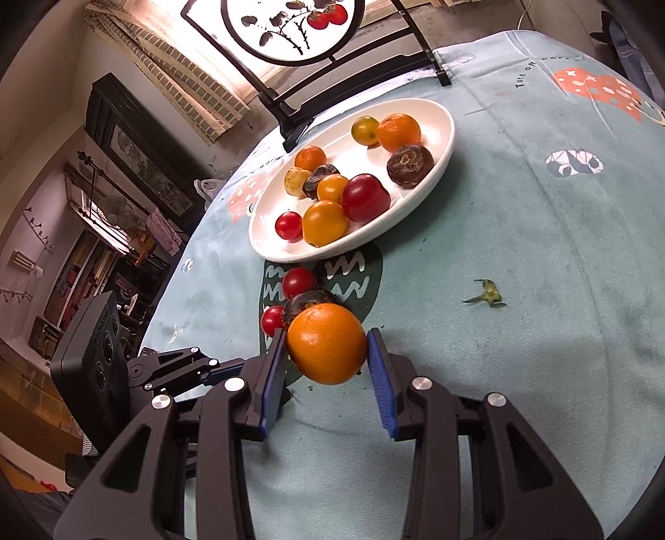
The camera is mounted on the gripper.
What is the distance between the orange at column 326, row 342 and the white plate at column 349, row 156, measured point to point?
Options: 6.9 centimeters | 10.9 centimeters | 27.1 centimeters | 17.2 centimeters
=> 27.1 centimeters
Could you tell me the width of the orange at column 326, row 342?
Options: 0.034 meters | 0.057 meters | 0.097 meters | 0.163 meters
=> 0.034 meters
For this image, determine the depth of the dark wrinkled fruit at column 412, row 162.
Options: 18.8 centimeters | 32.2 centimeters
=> 18.8 centimeters
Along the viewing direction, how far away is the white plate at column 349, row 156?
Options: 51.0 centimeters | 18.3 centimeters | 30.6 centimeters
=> 30.6 centimeters
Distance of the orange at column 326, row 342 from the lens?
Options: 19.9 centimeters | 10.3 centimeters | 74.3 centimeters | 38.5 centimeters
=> 10.3 centimeters
